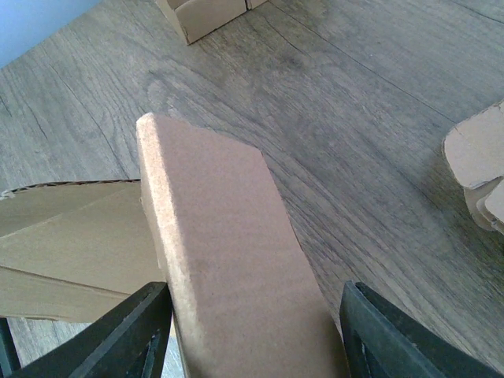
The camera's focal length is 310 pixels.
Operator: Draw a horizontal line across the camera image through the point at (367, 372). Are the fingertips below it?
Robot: no
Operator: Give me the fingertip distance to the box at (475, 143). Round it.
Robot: 28cm
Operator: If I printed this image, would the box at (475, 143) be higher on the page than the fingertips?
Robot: yes
